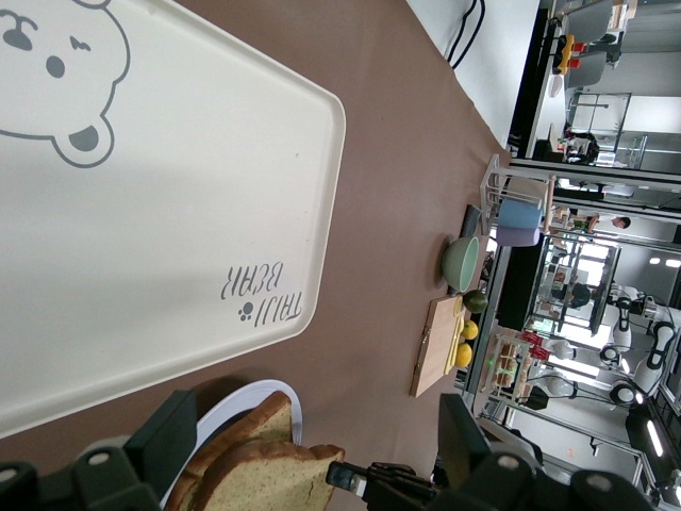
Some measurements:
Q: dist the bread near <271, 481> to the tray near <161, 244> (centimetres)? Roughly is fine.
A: Roughly 26 centimetres.
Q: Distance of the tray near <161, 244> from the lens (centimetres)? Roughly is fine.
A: Roughly 30 centimetres.
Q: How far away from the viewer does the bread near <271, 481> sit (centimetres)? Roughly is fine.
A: Roughly 40 centimetres.
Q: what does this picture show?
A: a sideways view of a brown table with a white bear-print tray, slices of bread on a white plate and a few kitchen items, with a gripper in front and a lab-like room behind.
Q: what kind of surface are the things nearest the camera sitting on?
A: they're on a plain brown tabletop.
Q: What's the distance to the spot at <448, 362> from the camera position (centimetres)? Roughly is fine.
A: Roughly 116 centimetres.
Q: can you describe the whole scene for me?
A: the view is turned on its side and shows a brown table with a big white tray that has a cartoon bear on it, and bread slices on a white plate next to a dark gripper. further along the table there's a green bowl, a wooden board and some yellow and green fruit-like items, plus a rack holding colorful things. in the background there's a bright room with metal frames, white robot arms and a person.
